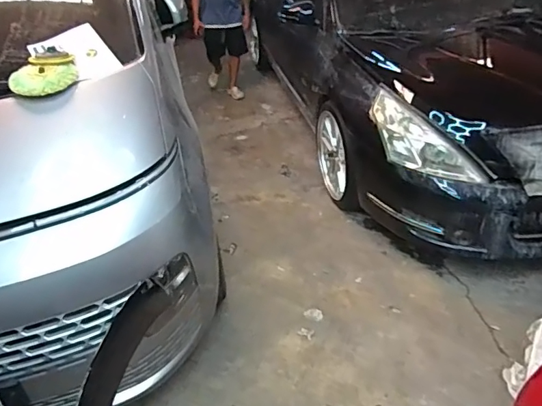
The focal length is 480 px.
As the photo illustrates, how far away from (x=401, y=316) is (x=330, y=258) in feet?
1.797

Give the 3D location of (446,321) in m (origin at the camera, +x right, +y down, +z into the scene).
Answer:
(0.764, 0.517, 2.368)

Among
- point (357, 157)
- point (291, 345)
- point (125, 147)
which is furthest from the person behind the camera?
point (357, 157)

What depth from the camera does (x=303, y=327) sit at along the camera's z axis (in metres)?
2.363

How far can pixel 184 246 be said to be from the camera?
1.743 metres

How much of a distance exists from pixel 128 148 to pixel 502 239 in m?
1.751

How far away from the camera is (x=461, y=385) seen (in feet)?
6.748

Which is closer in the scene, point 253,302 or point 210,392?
point 210,392

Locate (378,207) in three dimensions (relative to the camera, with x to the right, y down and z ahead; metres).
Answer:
(0.575, 0.008, 2.793)

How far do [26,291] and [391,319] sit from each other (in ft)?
5.359

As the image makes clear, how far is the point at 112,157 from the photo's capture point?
2.025 m

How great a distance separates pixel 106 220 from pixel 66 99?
1.776 ft

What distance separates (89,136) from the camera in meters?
1.921

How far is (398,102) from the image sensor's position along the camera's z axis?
252.8 cm

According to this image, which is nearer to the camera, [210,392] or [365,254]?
[210,392]

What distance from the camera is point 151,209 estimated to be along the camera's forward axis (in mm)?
1645

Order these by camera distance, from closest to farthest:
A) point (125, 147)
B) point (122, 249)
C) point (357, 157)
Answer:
1. point (122, 249)
2. point (125, 147)
3. point (357, 157)

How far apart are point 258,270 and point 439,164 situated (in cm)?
107.7

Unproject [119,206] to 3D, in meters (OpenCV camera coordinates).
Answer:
(-0.536, 0.010, 1.616)

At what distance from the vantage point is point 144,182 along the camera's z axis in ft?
5.417

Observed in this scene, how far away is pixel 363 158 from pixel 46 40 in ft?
5.763

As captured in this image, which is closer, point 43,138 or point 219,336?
point 43,138

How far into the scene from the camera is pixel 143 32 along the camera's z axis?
6.616 ft
